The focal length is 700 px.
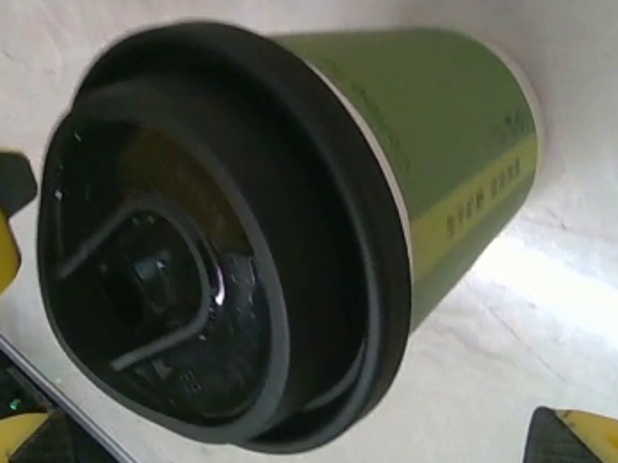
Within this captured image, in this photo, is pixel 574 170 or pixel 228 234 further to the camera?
pixel 574 170

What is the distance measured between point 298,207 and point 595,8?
11.7 cm

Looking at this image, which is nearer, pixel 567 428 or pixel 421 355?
pixel 567 428

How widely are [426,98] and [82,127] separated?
2.71 inches

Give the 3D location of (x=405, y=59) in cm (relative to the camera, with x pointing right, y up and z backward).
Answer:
(2.1, 3.8, -15.2)

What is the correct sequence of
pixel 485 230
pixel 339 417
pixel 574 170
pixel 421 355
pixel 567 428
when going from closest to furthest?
pixel 567 428 < pixel 339 417 < pixel 485 230 < pixel 574 170 < pixel 421 355

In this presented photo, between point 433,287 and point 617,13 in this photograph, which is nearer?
point 433,287

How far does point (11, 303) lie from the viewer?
460mm

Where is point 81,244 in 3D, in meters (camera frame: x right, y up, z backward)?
(-0.046, -0.003, -0.139)

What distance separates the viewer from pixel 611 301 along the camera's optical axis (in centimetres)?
20.6

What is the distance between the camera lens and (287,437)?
0.448 feet

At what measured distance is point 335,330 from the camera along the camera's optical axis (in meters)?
0.118

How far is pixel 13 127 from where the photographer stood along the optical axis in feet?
1.264

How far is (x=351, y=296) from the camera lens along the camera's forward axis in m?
0.118

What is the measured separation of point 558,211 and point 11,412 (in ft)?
1.273

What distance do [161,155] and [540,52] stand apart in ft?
0.402

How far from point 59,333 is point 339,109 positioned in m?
0.076

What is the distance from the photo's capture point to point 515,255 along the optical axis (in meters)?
0.220

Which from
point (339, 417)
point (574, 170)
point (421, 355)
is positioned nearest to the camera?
point (339, 417)

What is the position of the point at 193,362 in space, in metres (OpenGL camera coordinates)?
(-0.022, -0.024, -0.131)

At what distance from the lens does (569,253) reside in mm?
209

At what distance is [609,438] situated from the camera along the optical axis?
0.082m
